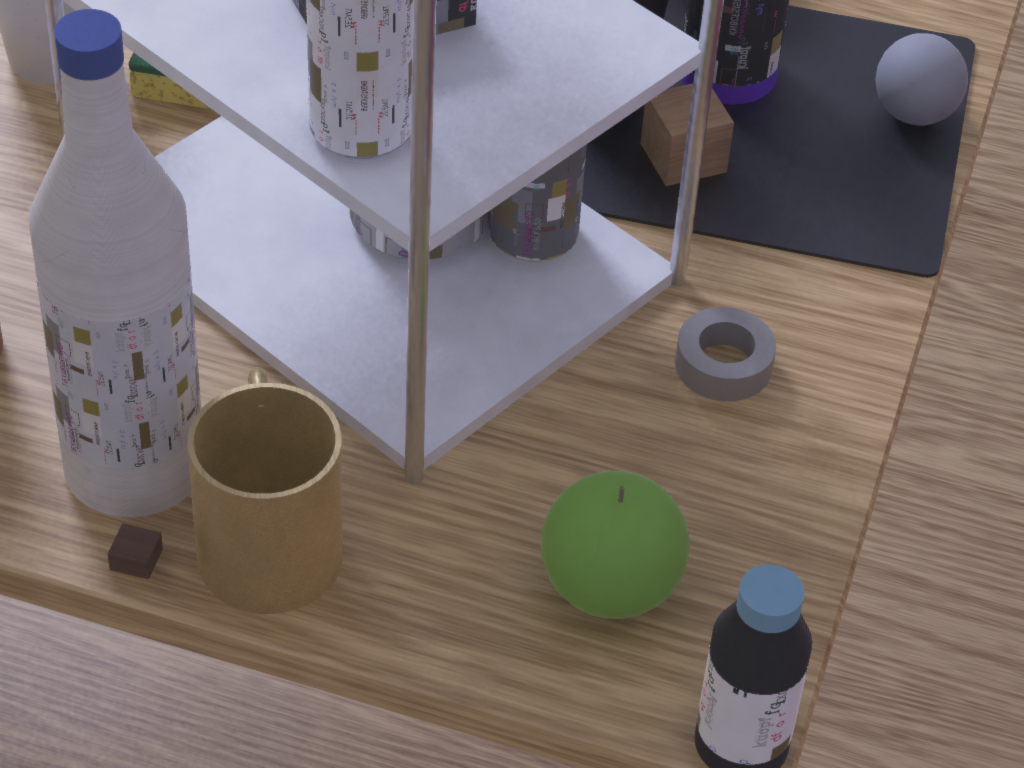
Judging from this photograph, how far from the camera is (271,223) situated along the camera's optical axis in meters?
1.445

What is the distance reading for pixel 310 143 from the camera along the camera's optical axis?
1.247m

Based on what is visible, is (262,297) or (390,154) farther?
(262,297)

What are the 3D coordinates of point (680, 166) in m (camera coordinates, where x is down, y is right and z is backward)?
(-0.131, 0.102, -1.485)

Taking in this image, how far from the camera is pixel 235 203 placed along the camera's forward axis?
145.5 centimetres

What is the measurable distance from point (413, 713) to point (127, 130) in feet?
1.091

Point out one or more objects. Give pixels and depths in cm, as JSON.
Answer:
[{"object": "mug", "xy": [271, 530], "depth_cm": 121.6}, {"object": "bottle", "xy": [755, 673], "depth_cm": 114.6}]

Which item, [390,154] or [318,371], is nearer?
[390,154]

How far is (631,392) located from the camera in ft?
4.531

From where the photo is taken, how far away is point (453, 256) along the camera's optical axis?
56.43 inches

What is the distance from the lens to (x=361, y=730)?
2.225 m

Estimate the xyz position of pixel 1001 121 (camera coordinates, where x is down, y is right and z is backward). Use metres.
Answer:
(-0.302, 0.563, -2.828)

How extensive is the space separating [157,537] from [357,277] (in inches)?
8.67

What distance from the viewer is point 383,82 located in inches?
47.33

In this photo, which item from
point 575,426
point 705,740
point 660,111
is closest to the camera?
point 705,740

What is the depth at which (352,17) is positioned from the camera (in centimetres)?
116.9

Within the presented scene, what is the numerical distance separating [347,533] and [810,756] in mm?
1023

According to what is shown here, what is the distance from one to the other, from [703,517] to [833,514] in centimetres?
7.1
